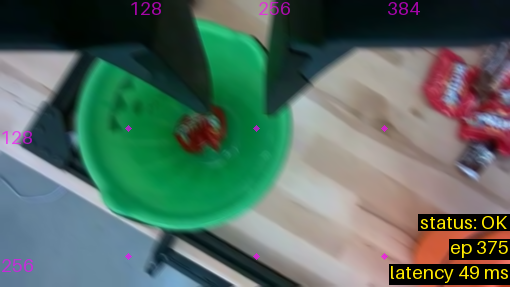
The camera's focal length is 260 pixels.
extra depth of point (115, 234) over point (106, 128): 91.0 cm
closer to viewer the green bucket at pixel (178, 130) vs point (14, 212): The green bucket at pixel (178, 130)
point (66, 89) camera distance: 31.5 cm
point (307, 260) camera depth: 34.1 cm
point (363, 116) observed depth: 34.7 cm
